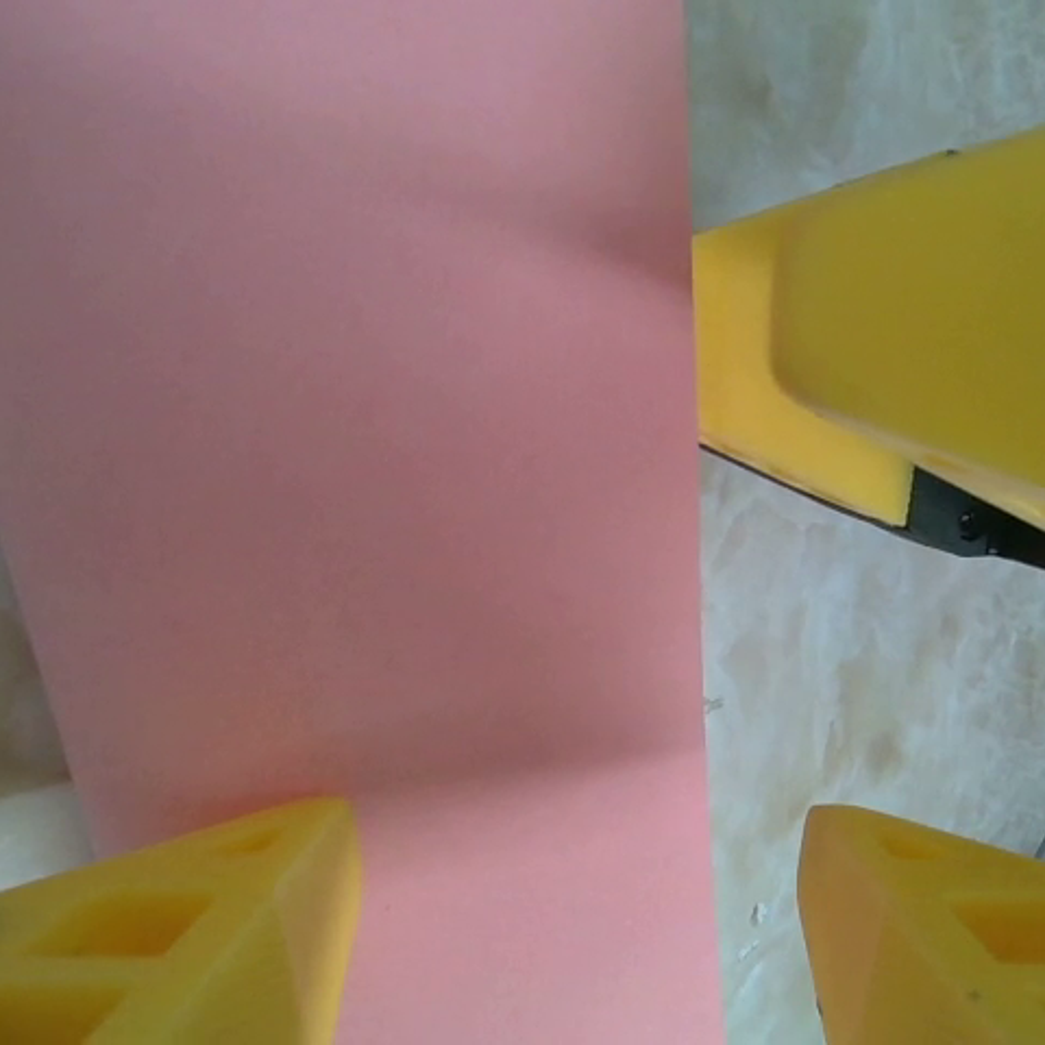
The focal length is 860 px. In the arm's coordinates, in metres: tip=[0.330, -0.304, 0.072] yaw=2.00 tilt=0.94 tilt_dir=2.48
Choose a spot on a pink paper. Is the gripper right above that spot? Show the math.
Pink paper: at (223, 484)
Going straight down, the gripper lands at: (469, 802)
Offset right in the picture ≈ -0.026 m
Offset up in the picture ≈ 0.039 m
Picture right, in the arm's axes = (cos(yaw), sin(yaw)) = (cos(2.00), sin(2.00)) = (-0.416, 0.909)
Picture up, in the arm's axes = (-sin(yaw), cos(yaw)) = (-0.909, -0.416)
Move = offset right × picture right + offset up × picture up = -0.026 × (-0.416, 0.909) + 0.039 × (-0.909, -0.416) = (-0.025, -0.040) m
Goal = tip + move = (0.330, -0.304) + (-0.025, -0.040) = (0.305, -0.344) m
Distance to move = √((-0.025)² + (-0.040)²) = 0.047 m
Lined up (within 0.02 m)? 0.047 ≥ 0.02, so no
